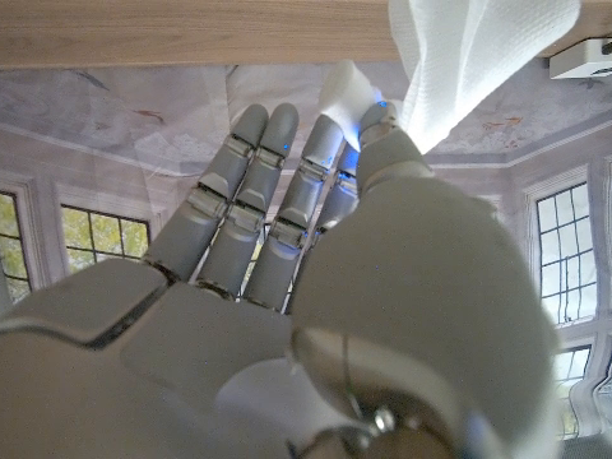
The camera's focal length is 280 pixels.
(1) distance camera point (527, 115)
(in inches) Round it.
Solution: ~28in
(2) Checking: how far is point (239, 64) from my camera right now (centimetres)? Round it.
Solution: ~55cm
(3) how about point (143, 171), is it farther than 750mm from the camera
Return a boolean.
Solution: false
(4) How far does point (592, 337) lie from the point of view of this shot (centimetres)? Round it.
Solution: ~75cm
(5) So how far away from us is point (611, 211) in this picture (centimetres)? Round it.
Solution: ~77cm
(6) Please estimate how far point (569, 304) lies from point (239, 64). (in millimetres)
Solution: ~886mm
